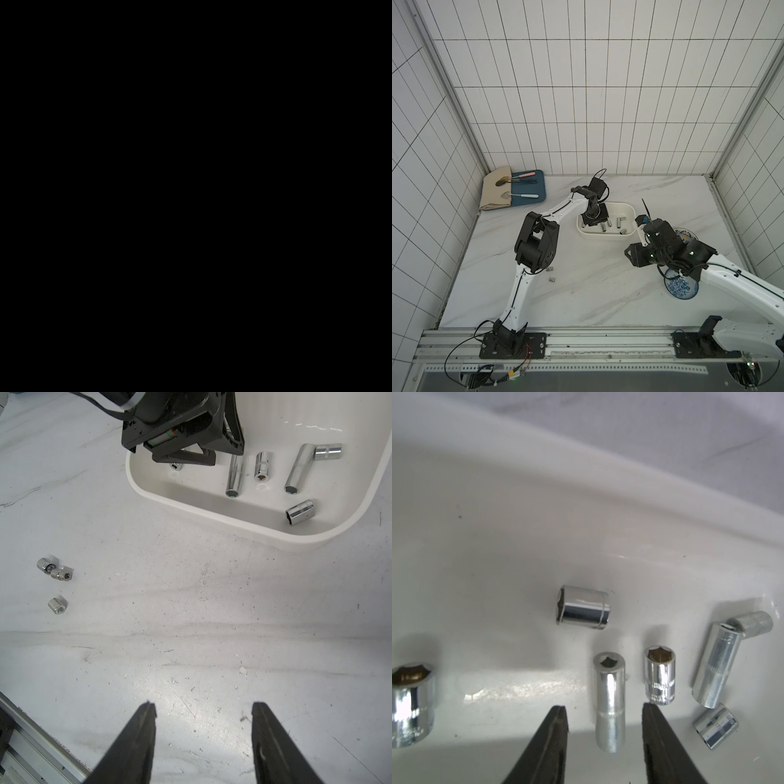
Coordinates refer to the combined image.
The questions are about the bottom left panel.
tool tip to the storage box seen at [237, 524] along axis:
5.4 inches.
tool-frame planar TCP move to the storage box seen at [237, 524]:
Right by 1.1 inches; up by 1.9 inches.
